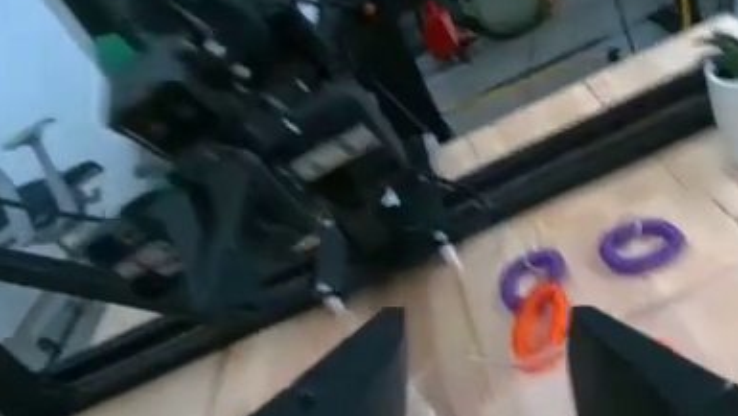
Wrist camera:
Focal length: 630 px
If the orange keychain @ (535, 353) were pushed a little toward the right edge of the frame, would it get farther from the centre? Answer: yes
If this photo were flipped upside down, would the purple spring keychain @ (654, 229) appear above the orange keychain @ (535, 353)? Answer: no
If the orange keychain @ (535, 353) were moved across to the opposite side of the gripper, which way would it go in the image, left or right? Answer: left
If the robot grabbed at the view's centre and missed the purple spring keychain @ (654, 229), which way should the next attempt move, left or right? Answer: right
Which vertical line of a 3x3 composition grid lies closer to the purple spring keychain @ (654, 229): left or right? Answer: right
